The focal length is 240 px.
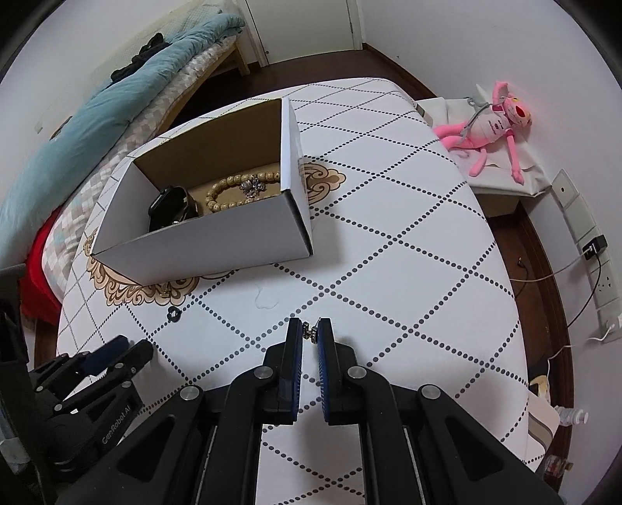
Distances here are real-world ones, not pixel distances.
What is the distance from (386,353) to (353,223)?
99mm

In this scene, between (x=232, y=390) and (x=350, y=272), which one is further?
(x=350, y=272)

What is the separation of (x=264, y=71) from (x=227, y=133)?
1.98 meters

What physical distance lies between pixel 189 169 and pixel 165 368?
0.636 feet

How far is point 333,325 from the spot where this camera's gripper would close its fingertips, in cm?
2.7

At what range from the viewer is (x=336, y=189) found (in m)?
0.20

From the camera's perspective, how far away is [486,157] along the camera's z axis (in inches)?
19.22

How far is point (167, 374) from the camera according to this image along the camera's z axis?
0.509 feet

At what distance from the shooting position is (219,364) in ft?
0.50

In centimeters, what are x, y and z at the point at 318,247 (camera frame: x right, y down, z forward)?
(0.6, -1.2, 17.8)

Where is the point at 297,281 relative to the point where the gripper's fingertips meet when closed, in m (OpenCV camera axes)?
(-0.010, -0.024, 0.040)

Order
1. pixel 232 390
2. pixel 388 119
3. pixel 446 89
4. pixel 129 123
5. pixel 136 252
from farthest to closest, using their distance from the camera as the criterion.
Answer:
pixel 446 89
pixel 129 123
pixel 388 119
pixel 136 252
pixel 232 390

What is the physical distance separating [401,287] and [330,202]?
0.293ft

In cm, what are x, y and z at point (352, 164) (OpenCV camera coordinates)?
(4.0, -9.3, 20.8)

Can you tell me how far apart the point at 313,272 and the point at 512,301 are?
0.15 metres

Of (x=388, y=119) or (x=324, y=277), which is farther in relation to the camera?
(x=388, y=119)

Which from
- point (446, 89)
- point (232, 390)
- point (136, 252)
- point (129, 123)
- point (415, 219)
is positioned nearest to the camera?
point (232, 390)

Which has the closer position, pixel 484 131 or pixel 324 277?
pixel 324 277

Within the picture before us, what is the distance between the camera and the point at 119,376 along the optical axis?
0.357ft

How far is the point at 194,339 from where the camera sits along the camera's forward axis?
16.4cm

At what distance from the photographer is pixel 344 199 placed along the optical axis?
7.54 inches

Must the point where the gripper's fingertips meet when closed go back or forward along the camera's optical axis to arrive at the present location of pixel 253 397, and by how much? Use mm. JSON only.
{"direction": "back", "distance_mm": 66}

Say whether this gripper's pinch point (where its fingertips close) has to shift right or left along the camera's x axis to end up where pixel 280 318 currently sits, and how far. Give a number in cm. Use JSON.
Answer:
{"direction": "left", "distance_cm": 2.1}

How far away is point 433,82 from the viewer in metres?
0.79

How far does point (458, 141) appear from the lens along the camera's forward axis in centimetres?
49.5

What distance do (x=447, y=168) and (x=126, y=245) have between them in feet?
0.90

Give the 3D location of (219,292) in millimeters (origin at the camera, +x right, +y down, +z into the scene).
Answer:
(-71, 22, 177)
